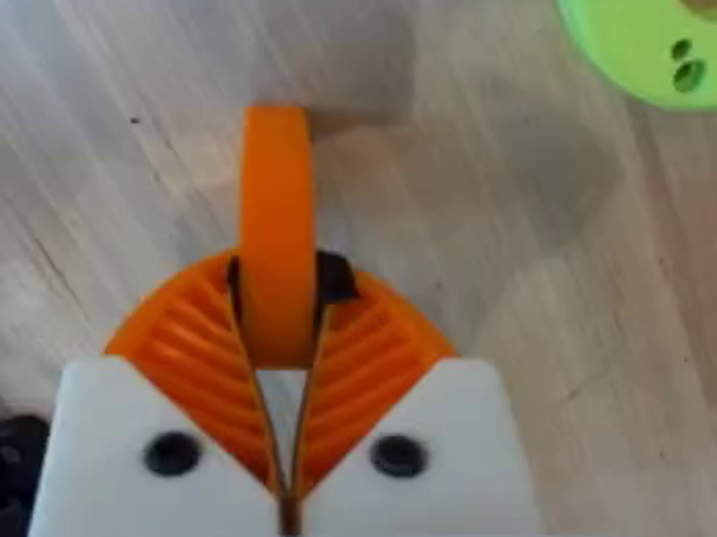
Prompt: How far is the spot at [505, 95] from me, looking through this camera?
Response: roughly 10.1 in

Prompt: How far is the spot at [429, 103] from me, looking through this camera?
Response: roughly 10.0 in

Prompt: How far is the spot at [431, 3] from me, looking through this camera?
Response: roughly 9.5 in

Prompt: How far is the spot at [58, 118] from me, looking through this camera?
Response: roughly 9.7 in

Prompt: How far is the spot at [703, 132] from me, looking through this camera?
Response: roughly 10.5 in

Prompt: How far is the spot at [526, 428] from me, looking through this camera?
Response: roughly 12.6 in

